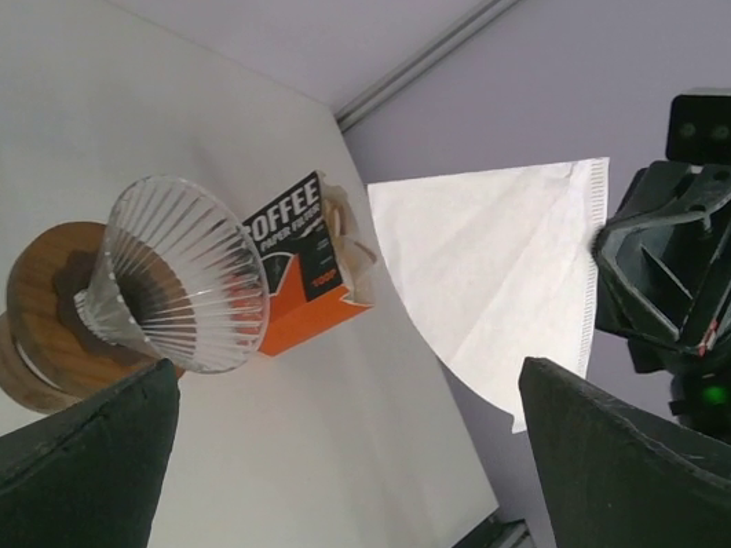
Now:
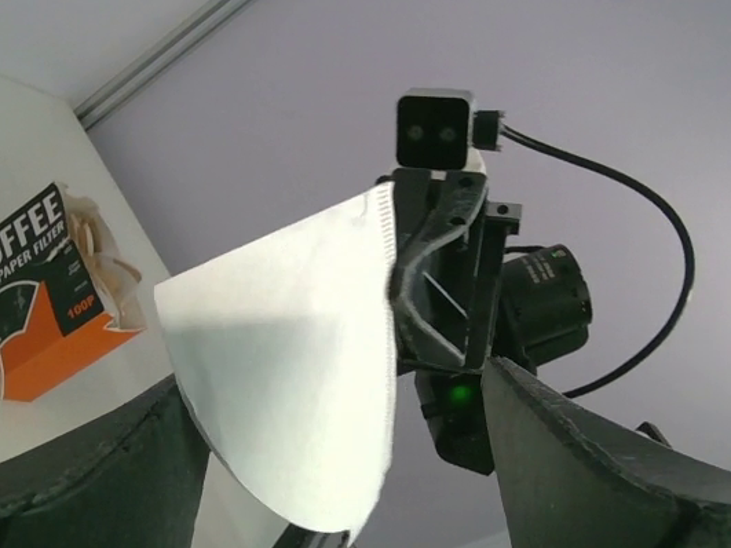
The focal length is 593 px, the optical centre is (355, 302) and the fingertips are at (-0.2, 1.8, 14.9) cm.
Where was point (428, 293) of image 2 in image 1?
[647, 266]
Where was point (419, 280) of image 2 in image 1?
[631, 247]
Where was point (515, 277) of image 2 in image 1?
out of view
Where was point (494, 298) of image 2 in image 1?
out of view
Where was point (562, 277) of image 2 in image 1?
out of view
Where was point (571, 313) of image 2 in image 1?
out of view
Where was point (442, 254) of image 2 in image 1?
[680, 239]
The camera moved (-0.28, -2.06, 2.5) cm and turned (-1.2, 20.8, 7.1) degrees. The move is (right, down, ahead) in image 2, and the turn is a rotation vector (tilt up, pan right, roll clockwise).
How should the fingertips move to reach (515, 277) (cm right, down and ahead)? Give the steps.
In image 1: out of view, so can't triangulate
Depth ≈ 36.3 cm
Right of the camera = (x - centre x) × depth / focal length = (515 - 355) × 36.3 / 593 = 9.8 cm
Down from the camera = (y - centre y) × depth / focal length = (277 - 302) × 36.3 / 593 = -1.5 cm
From the fingertips = (right, down, depth) - fingertips = (9.8, -1.5, 36.3) - (-0.2, 1.8, 14.9) = (10.0, -3.3, 21.4) cm
Would the fingertips close on that exact spot? no
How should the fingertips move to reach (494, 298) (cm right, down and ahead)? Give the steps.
In image 1: out of view, so can't triangulate
Depth ≈ 28.9 cm
Right of the camera = (x - centre x) × depth / focal length = (494 - 355) × 28.9 / 593 = 6.8 cm
Down from the camera = (y - centre y) × depth / focal length = (298 - 302) × 28.9 / 593 = -0.2 cm
From the fingertips = (right, down, depth) - fingertips = (6.8, -0.2, 28.9) - (-0.2, 1.8, 14.9) = (7.0, -2.0, 14.0) cm
Would the fingertips close on that exact spot? no
